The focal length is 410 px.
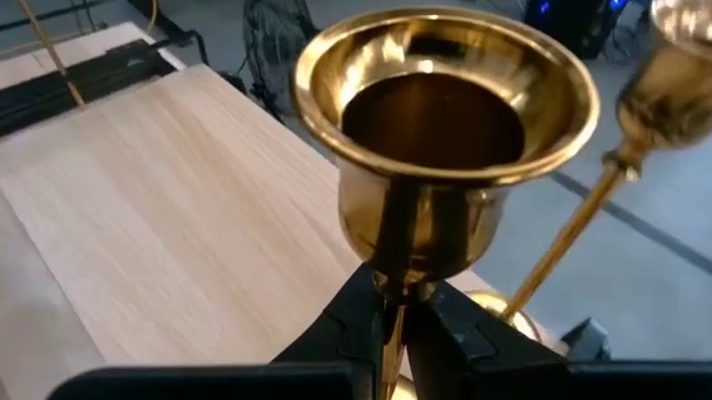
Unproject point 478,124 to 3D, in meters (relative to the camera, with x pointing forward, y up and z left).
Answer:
(0.086, 0.016, -0.026)

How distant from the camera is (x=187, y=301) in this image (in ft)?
0.798

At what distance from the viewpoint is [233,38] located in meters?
2.310

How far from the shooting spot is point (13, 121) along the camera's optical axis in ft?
1.762

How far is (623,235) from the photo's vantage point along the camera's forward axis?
61.19 inches

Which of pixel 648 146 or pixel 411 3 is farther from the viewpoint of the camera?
pixel 411 3

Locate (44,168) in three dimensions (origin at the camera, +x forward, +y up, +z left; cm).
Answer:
(30.3, 2.3, 23.3)

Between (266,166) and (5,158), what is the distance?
0.196m

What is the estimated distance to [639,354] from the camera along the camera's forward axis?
1245 millimetres

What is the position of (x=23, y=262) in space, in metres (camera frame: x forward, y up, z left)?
(0.415, -0.064, 0.342)

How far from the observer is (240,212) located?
0.288 metres

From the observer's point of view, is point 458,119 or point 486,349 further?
point 458,119

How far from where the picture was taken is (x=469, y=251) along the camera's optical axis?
7.7cm

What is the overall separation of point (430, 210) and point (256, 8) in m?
1.641

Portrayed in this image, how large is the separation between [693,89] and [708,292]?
1.793 meters

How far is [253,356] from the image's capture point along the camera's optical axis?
225mm

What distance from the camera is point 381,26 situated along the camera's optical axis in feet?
0.274

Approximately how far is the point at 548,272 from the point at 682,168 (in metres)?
2.183

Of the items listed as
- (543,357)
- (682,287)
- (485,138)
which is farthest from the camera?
(682,287)

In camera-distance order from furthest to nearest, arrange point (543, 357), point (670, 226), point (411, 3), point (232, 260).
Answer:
1. point (411, 3)
2. point (670, 226)
3. point (232, 260)
4. point (543, 357)

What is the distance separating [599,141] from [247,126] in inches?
79.92

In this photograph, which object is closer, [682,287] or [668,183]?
[682,287]

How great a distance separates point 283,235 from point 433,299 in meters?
0.208
